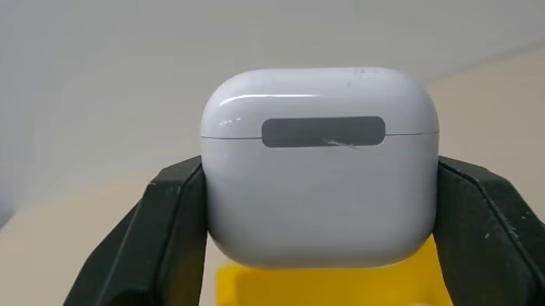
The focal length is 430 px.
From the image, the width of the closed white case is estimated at 4.8 cm.
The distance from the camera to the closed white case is 8.6 cm.
